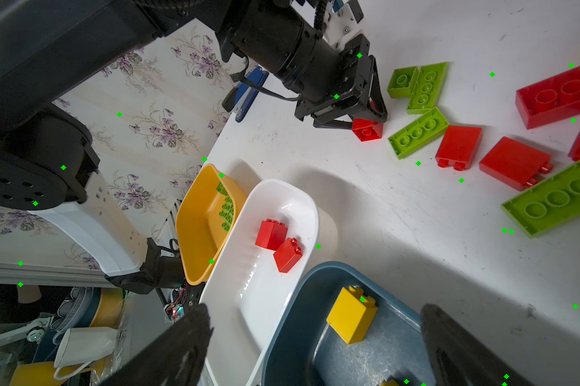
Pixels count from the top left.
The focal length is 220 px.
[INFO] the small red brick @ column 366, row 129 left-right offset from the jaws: right: 79 mm
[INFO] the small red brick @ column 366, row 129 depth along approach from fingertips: 242 mm
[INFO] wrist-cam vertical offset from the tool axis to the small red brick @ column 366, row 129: up: 23 mm
